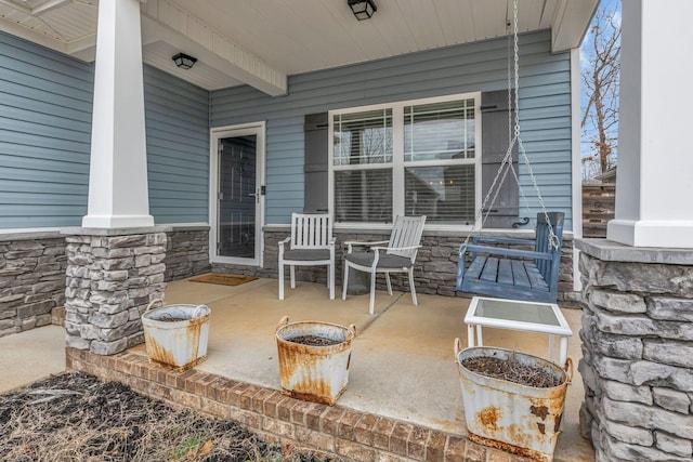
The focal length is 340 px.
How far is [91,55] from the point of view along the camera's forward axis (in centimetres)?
351

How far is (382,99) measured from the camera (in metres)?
4.11

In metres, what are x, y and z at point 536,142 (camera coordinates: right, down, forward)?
(1.94, -0.91, 3.49)

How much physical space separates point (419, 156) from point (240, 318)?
2618mm

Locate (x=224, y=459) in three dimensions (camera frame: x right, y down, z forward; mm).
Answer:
(-539, 1010, 1515)

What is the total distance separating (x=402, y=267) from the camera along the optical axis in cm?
324

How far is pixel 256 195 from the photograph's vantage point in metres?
4.88

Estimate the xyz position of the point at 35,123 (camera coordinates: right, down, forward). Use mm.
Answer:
(-2972, -1023, 3270)

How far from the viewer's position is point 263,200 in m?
4.80

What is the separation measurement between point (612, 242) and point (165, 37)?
382 cm

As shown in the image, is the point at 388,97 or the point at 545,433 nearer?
the point at 545,433

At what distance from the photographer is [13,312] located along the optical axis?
3035 millimetres

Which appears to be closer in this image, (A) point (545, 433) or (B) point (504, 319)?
(A) point (545, 433)

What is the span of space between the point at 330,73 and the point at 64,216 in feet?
11.2

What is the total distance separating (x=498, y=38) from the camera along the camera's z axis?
359cm

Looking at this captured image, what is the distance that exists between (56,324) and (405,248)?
343 centimetres

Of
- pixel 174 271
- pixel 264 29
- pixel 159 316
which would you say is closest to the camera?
pixel 159 316

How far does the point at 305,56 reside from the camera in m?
4.07

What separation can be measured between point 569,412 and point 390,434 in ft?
2.83

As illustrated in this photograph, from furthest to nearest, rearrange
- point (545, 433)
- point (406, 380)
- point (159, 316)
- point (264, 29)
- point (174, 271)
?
point (174, 271)
point (264, 29)
point (159, 316)
point (406, 380)
point (545, 433)

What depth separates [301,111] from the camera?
4.55 meters

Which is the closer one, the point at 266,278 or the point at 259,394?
the point at 259,394

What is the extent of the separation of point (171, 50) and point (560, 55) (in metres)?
4.15
